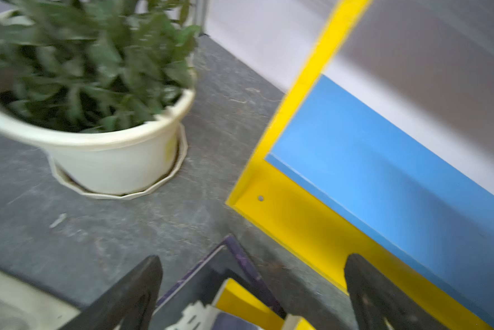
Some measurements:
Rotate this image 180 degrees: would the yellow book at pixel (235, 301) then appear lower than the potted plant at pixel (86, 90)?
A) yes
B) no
B
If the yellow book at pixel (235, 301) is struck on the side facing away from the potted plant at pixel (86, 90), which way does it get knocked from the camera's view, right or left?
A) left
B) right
A
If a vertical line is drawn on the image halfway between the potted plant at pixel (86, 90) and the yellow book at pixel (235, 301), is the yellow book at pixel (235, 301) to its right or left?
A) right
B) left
A
